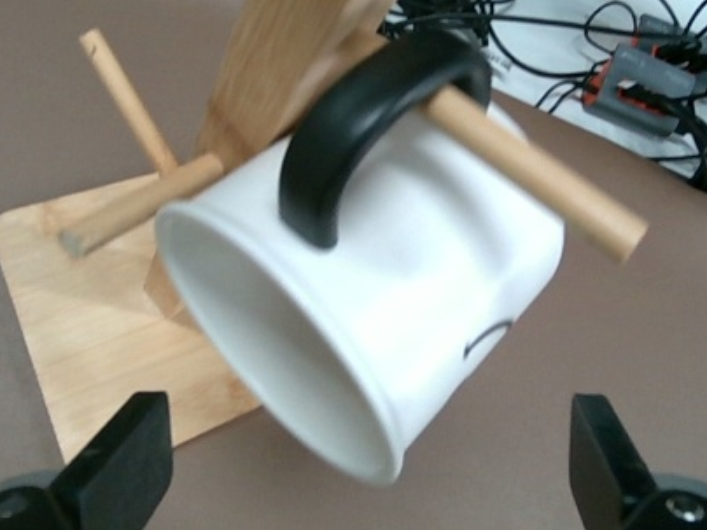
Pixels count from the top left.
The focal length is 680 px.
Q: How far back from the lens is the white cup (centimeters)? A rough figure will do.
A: 15 centimeters
